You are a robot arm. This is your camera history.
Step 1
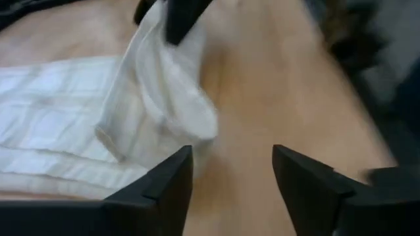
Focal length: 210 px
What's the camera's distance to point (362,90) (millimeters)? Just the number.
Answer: 178
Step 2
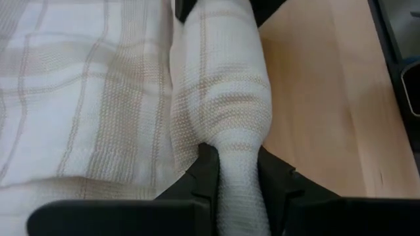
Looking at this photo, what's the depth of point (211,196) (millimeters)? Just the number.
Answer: 60
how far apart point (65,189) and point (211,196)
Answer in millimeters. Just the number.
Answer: 75
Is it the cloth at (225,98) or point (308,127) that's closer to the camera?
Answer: cloth at (225,98)
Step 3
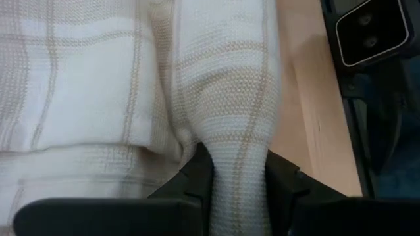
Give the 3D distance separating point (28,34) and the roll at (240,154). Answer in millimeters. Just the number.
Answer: 96
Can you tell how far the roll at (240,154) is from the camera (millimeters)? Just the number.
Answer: 77
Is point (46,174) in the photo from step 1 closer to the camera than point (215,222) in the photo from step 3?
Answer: No.
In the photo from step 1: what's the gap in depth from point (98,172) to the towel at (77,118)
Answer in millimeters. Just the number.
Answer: 52
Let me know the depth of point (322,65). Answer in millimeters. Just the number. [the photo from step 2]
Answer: 159
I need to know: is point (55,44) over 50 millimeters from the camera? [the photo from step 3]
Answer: Yes.
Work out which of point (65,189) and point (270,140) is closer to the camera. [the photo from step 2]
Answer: point (65,189)
